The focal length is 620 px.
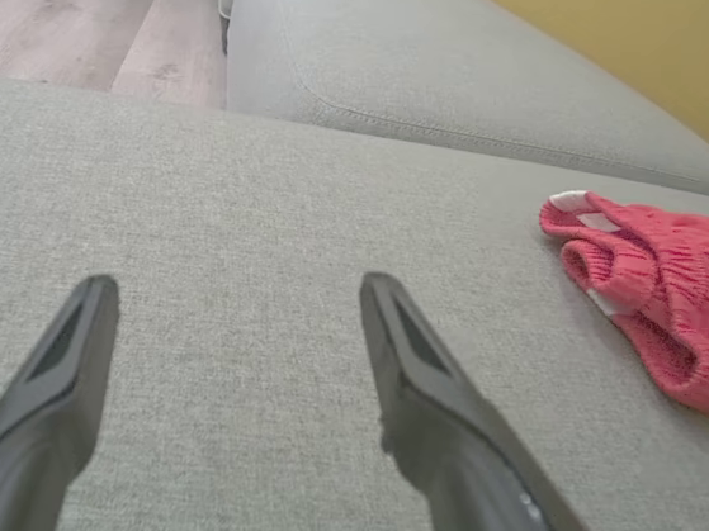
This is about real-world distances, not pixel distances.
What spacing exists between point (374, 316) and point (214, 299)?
14.7cm

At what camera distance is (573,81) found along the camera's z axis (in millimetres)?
836

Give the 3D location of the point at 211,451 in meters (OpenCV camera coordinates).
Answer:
(-0.043, 0.057, 0.186)

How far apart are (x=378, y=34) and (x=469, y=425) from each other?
784mm

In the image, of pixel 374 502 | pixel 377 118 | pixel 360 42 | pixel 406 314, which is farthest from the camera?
pixel 360 42

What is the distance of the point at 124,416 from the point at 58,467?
0.380 feet

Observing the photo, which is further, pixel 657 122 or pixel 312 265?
pixel 657 122

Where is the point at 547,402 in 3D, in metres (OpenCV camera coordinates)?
(0.070, 0.051, 0.248)

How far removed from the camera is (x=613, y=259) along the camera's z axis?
29.6cm

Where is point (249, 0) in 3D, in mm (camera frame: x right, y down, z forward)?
(-212, -541, 1229)

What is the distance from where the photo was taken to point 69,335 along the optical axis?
0.282 feet

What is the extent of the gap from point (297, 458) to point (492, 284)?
0.144m

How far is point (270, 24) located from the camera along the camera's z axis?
3.021ft

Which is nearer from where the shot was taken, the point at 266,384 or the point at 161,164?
the point at 266,384

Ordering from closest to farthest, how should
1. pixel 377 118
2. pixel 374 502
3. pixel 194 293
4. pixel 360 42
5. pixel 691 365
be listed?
pixel 374 502 → pixel 194 293 → pixel 691 365 → pixel 377 118 → pixel 360 42

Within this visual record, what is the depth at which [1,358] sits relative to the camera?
184 mm

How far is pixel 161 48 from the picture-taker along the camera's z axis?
1705 millimetres

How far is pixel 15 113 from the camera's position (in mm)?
330

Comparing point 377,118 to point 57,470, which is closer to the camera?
point 57,470

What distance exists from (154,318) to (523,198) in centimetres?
26.3

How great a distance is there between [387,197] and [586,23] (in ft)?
3.470

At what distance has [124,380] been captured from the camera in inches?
7.63

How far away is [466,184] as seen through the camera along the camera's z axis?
1.320 ft
